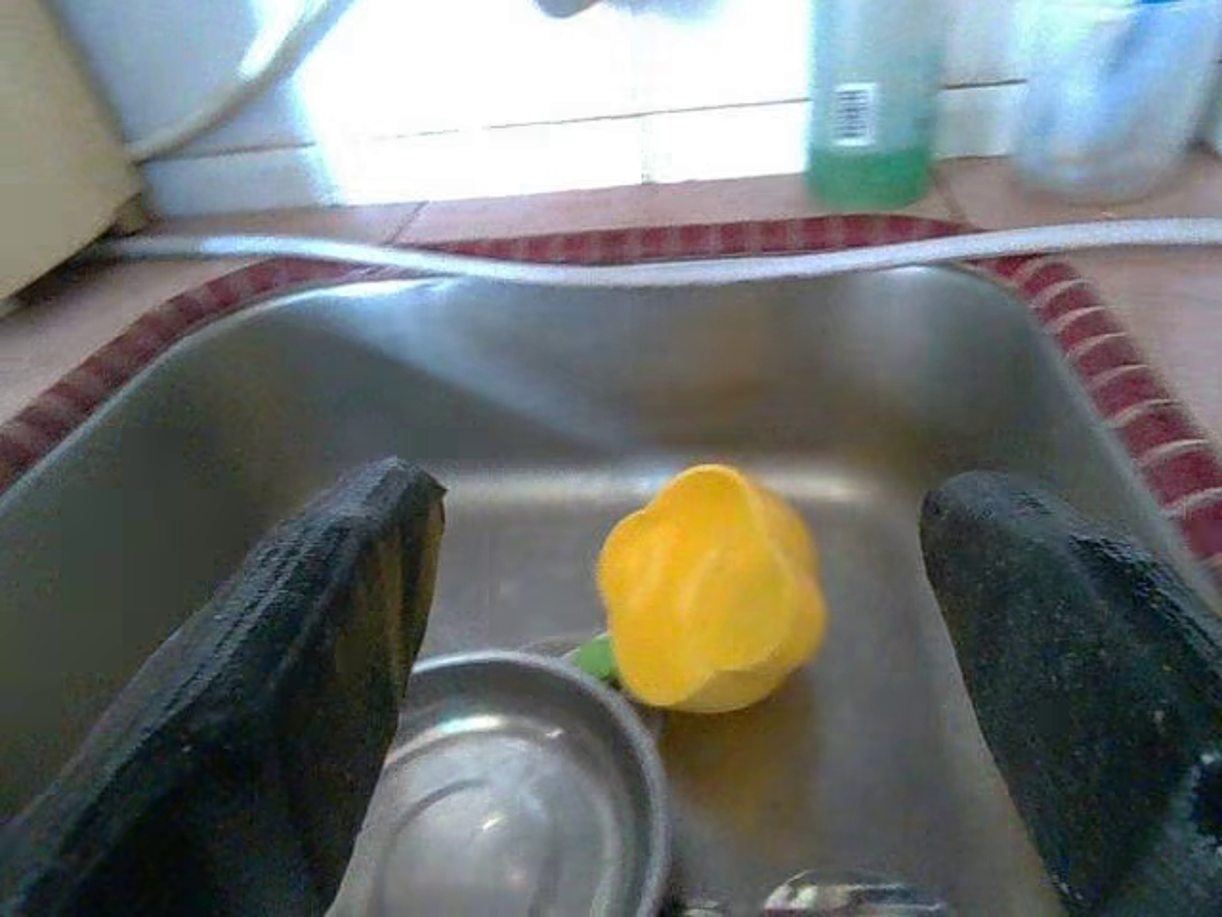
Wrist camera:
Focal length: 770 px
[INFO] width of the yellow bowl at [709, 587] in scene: 9.9 centimeters.
